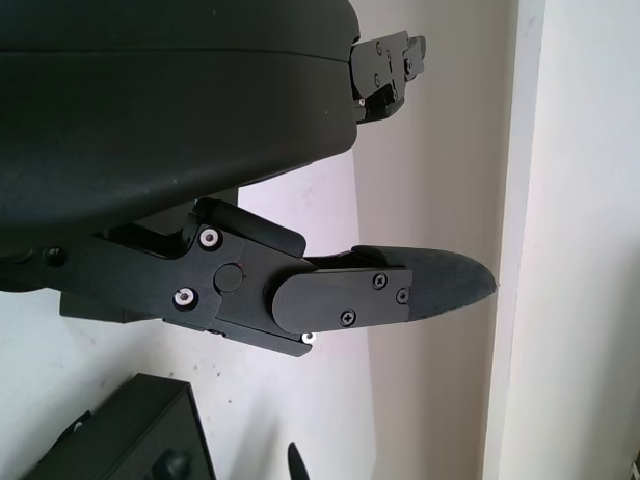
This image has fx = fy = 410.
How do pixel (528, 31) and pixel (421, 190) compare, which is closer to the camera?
pixel (528, 31)

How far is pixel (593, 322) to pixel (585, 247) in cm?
12.2

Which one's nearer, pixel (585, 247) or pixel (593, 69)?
pixel (593, 69)

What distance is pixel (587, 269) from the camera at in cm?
55.0

